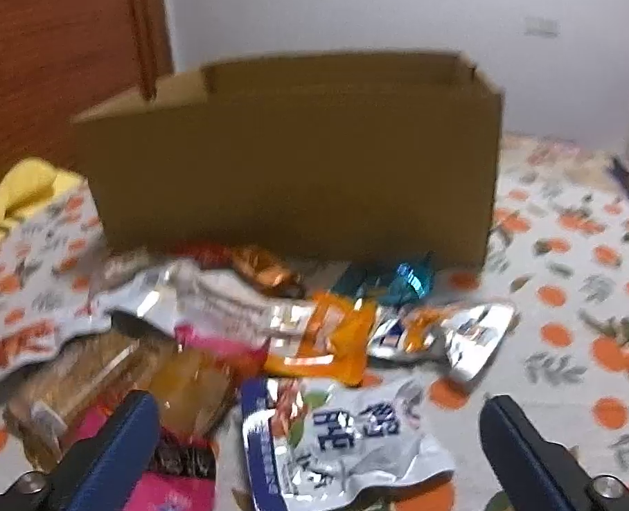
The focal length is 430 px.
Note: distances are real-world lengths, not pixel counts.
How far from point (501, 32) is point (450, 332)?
2.05 m

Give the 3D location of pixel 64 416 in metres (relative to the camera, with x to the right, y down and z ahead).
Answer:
(-0.124, 0.078, 0.175)

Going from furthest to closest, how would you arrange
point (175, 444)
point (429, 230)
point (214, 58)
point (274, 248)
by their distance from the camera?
point (214, 58) > point (274, 248) > point (429, 230) > point (175, 444)

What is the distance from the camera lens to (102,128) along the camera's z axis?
278 millimetres

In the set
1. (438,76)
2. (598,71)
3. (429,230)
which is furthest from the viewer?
(598,71)

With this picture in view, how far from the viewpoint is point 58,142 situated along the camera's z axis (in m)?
0.93

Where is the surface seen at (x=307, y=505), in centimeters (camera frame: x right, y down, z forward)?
(-0.3, 9.9, 14.9)

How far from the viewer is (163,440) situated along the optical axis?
16.3 cm

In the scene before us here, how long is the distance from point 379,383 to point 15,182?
0.76 metres

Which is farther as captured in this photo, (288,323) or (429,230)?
(429,230)

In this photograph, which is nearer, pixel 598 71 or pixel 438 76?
pixel 438 76

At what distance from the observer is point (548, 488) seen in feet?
0.22

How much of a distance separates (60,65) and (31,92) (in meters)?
0.12

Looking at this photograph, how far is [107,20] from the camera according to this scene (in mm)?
1010

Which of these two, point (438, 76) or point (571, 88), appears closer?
point (438, 76)

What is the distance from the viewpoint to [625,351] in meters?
0.20

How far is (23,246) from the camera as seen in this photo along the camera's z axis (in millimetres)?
385

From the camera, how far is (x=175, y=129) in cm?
26.7

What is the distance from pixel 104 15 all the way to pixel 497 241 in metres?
1.23

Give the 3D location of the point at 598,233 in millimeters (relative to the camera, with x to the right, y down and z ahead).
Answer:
(244, -22, 309)

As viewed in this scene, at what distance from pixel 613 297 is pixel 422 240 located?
0.471 feet

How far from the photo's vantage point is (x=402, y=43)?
1.88m

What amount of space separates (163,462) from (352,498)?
8.3 centimetres
